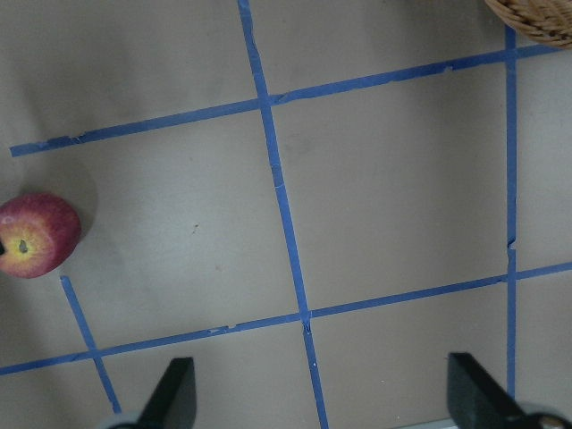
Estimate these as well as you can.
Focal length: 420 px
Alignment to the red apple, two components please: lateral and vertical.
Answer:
The horizontal and vertical correction to target the red apple is 9.0 inches to the left and 0.9 inches up.
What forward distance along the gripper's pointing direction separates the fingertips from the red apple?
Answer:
Along the tool axis, the red apple sits beyond the tool tip by 8.1 inches.
